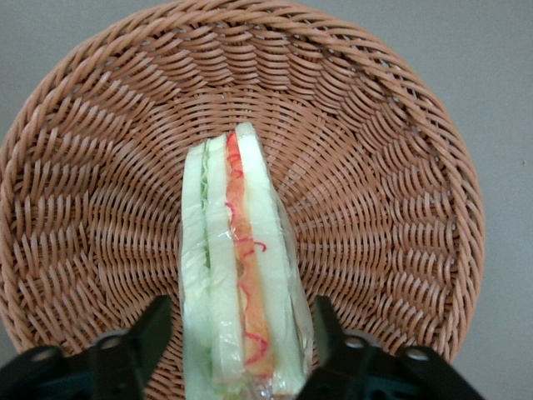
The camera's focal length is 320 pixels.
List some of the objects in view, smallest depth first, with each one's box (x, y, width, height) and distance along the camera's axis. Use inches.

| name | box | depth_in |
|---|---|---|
| wrapped sandwich | [180, 123, 133, 277] | 5.0 |
| brown wicker basket | [0, 0, 484, 399] | 8.8 |

